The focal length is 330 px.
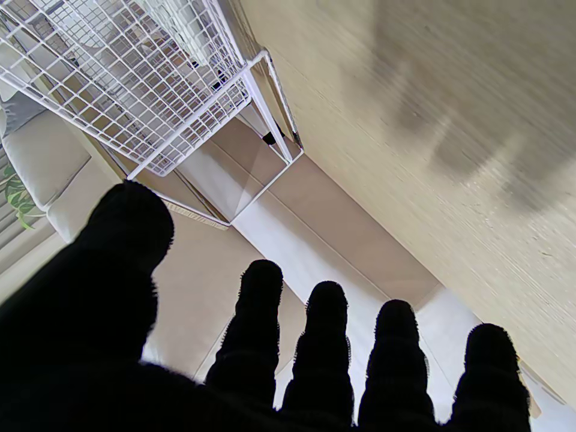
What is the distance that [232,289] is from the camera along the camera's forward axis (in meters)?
0.535

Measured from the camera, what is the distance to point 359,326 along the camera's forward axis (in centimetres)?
48.8

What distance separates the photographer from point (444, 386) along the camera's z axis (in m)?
0.477

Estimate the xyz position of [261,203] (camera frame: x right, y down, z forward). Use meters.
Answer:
(-0.042, -0.020, 0.526)

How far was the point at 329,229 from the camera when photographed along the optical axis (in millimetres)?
506

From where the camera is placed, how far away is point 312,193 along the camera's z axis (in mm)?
518

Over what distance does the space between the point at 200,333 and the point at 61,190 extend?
12.64 inches

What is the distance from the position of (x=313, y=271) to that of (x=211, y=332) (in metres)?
0.194

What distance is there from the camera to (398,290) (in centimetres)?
47.7

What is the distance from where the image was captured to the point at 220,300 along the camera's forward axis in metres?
0.532

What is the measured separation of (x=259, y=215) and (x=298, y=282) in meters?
0.121

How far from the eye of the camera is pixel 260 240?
0.522 meters

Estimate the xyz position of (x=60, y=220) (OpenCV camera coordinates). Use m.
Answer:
(-0.359, 0.007, 0.513)

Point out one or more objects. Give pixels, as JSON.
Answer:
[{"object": "worktop", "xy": [495, 150]}, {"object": "wire organizer", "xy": [135, 90]}]

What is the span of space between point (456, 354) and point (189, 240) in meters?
0.444
